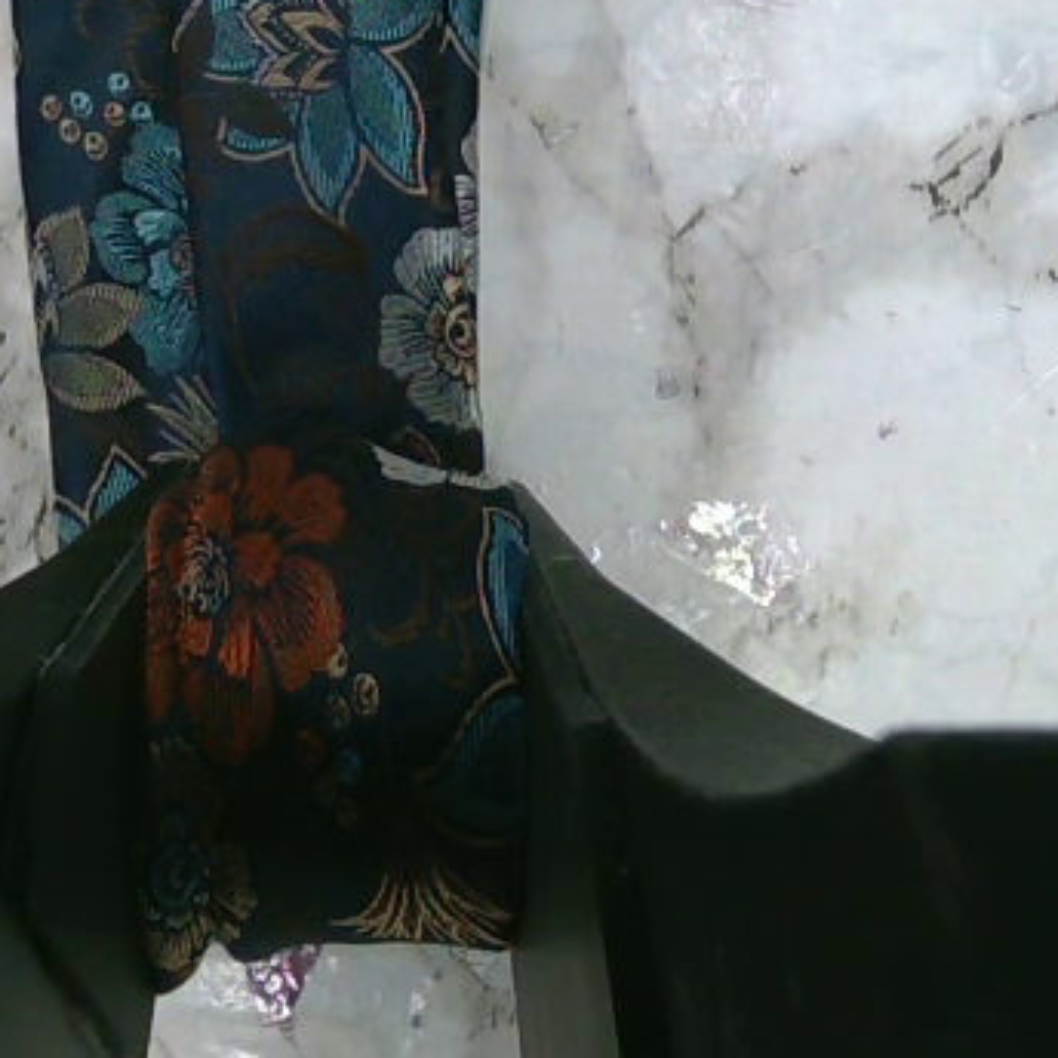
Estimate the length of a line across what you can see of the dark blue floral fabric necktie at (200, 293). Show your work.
True size: about 5.4 cm
Edges: (38, 297), (474, 288)
Size in the image = sqrt((474 - 38)^2 + (297 - 288)^2) = 436 px
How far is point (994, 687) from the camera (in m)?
0.157
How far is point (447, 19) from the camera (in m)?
0.141
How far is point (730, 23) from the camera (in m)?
0.152
